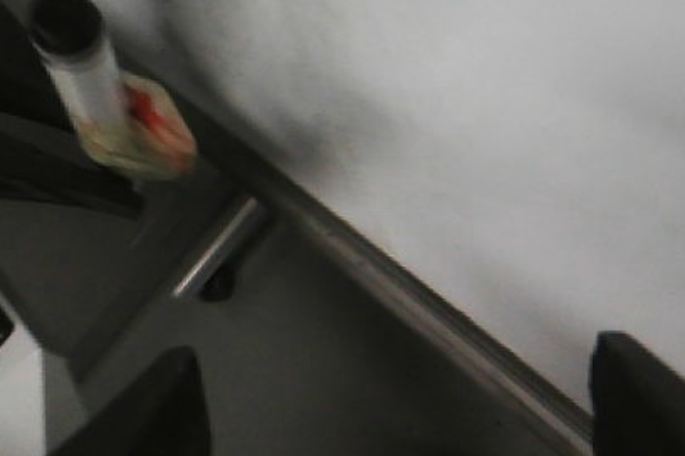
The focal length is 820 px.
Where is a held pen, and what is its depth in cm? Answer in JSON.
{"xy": [83, 71], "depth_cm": 23.1}
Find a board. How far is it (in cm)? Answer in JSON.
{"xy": [561, 14], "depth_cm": 20.2}
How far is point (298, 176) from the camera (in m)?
0.327
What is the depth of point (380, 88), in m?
0.267
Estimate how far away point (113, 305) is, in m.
1.420
